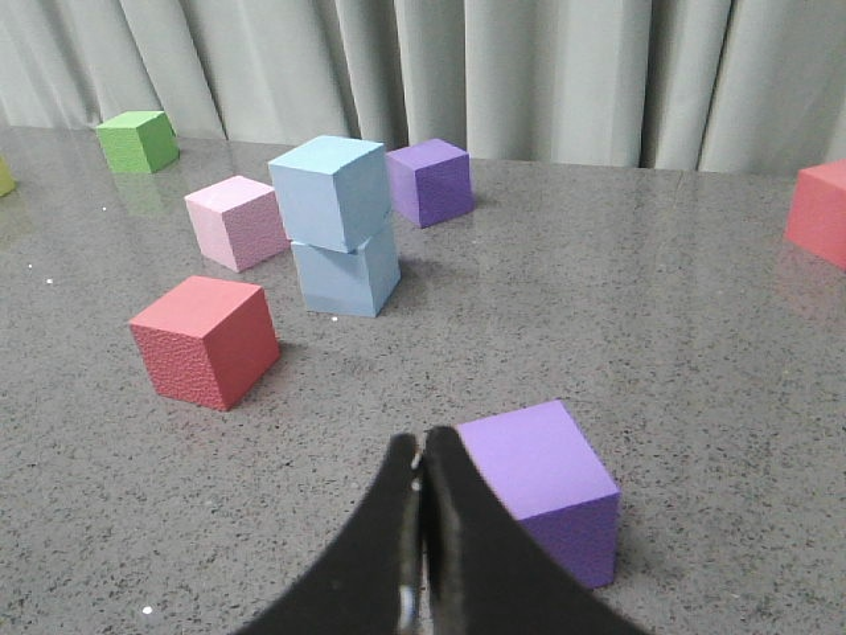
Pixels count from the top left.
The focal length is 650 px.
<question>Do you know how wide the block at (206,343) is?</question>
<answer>8.5 cm.</answer>
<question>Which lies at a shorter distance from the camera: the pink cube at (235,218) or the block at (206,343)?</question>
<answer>The block.</answer>
